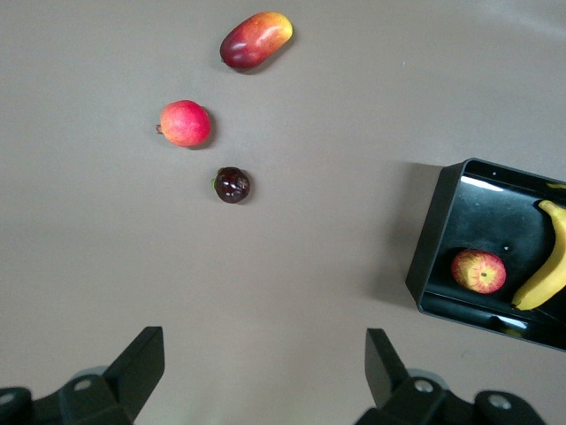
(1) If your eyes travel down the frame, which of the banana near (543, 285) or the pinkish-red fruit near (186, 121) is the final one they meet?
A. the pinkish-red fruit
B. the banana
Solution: B. the banana
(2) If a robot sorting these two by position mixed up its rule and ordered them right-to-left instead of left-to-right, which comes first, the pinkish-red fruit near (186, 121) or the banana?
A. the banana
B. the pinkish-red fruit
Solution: A. the banana
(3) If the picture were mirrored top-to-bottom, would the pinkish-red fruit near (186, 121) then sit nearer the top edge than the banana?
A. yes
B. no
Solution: B. no
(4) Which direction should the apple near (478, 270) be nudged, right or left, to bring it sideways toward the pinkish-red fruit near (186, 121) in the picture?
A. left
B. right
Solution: A. left
